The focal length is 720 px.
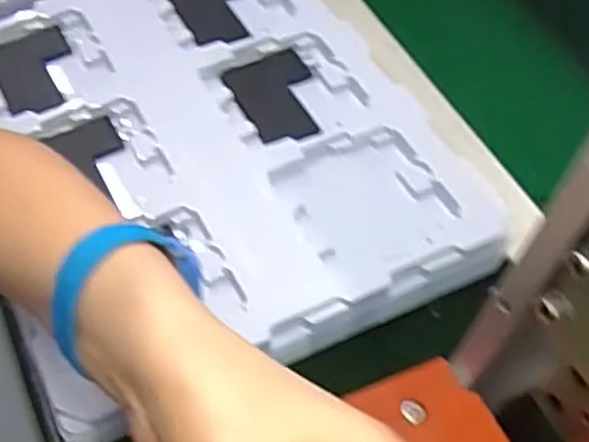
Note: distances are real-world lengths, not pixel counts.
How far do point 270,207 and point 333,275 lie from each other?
0.059m

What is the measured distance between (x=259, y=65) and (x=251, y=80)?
1.3 cm

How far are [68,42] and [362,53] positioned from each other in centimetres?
20.7

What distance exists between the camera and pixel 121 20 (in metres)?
0.516

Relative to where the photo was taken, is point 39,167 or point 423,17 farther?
point 423,17

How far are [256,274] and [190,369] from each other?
19.9 centimetres

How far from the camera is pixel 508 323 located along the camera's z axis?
255mm

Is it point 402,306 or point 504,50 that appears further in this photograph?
point 504,50

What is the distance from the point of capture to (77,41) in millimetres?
511

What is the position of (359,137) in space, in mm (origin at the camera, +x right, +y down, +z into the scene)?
(40, -52, 466)

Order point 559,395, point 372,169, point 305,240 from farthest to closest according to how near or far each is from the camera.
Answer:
point 372,169
point 305,240
point 559,395

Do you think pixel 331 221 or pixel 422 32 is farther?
pixel 422 32

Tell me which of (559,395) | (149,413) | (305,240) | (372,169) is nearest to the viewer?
(149,413)

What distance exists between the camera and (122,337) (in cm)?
22.9

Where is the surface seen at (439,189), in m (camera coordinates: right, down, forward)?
(0.085, -0.018, 0.446)

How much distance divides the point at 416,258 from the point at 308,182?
0.272 ft

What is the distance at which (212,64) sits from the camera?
501 millimetres

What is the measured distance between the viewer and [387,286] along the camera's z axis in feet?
1.323

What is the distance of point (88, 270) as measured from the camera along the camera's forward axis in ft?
0.849

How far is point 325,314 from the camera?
392mm

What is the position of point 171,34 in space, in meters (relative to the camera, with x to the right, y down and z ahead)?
(-0.086, -0.129, 0.510)

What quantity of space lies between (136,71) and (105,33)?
4.8 cm

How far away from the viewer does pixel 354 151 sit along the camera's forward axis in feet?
1.526
